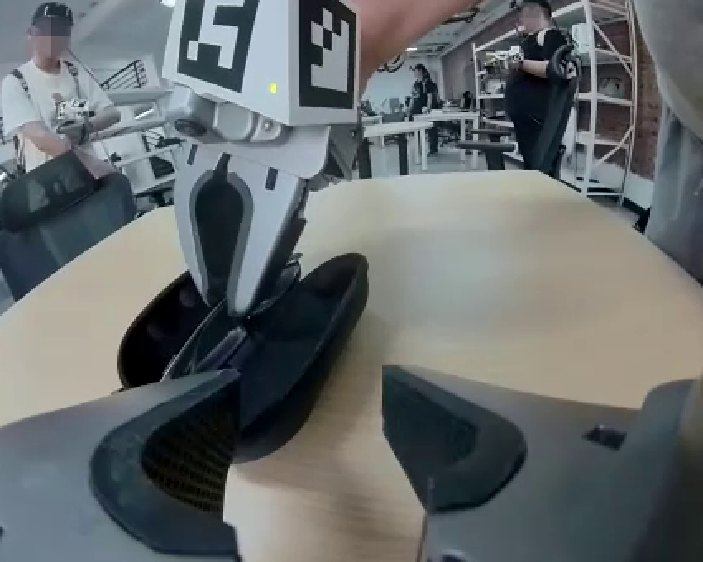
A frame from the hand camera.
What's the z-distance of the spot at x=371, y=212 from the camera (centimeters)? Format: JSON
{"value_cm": 36.9}
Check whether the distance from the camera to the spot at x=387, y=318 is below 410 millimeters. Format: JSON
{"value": true}
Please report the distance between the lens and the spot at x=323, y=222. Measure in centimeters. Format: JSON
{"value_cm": 36.8}
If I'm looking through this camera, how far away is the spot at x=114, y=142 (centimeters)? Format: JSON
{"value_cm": 326.8}
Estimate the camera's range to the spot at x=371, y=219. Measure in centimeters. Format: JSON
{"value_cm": 35.3}
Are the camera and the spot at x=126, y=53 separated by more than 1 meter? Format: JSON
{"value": true}
